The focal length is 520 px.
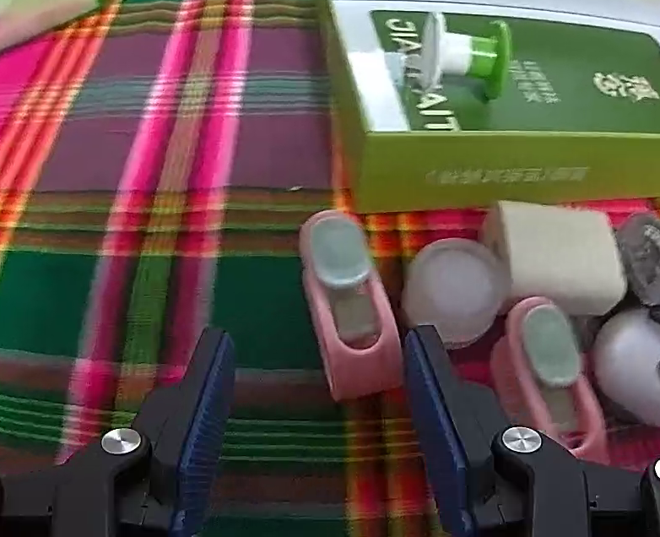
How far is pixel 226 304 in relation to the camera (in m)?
0.149

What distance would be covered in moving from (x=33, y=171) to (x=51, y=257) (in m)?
0.044

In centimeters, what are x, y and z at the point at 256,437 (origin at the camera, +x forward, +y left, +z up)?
(12.8, 1.9, -4.4)

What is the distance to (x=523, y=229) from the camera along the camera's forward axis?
0.143m

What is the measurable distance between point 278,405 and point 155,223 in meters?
0.073

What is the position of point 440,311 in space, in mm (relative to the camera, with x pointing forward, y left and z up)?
(133, -29, -12)

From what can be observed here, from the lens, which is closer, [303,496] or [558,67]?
[303,496]

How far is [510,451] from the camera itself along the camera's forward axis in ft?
0.255

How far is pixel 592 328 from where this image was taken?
0.149 meters

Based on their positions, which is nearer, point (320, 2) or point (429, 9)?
point (320, 2)

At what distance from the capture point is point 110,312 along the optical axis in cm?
14.5

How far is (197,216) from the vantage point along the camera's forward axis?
0.165m

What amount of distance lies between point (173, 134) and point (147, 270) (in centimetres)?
6.1

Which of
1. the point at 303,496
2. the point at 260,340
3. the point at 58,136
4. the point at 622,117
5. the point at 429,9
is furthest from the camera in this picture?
the point at 429,9

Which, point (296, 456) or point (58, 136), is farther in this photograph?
point (58, 136)

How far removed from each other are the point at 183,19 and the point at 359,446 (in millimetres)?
213

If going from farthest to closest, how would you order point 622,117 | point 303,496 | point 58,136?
1. point 622,117
2. point 58,136
3. point 303,496

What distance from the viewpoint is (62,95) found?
0.645ft

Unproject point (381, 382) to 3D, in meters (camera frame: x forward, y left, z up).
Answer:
(0.126, -0.013, -0.028)

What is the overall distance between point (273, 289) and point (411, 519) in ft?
0.249

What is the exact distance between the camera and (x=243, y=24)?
0.228 m

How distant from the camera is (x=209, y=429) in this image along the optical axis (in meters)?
0.091

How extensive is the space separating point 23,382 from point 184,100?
0.412ft
